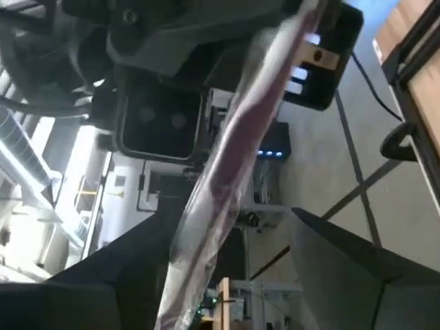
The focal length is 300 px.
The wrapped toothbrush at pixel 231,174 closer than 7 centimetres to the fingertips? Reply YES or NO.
YES.
